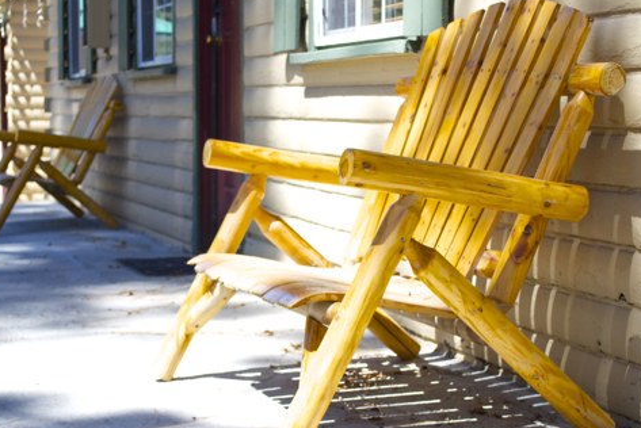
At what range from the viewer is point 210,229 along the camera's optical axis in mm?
7147

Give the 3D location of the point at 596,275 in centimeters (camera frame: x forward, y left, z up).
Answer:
(338, -75, -17)

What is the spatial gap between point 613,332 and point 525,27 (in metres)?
0.91

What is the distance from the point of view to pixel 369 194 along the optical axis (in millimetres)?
4001

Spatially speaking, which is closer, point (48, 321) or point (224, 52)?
point (48, 321)

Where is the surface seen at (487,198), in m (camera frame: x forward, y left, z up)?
(2.93, -0.40, 0.04)

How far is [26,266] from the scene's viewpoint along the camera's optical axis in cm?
666

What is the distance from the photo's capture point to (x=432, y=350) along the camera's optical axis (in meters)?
4.37

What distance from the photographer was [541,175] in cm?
320

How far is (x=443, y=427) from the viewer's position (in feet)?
10.8

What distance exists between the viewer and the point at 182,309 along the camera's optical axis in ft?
12.6

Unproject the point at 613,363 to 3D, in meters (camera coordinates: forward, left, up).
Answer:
(3.31, -0.78, -0.40)

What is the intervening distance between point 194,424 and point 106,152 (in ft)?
20.6

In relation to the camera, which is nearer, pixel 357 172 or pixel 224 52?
pixel 357 172

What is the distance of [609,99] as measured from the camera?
337cm

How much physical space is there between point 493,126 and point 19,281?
10.7 ft

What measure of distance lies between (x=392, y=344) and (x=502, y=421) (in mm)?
826

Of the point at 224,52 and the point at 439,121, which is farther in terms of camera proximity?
the point at 224,52

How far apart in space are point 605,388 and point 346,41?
218 cm

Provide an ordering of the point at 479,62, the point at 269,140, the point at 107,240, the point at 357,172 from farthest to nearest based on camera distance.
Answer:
1. the point at 107,240
2. the point at 269,140
3. the point at 479,62
4. the point at 357,172

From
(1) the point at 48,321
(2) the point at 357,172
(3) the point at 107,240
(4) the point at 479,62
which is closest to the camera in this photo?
(2) the point at 357,172

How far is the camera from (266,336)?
466 cm

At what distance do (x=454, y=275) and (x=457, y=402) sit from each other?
0.73 meters
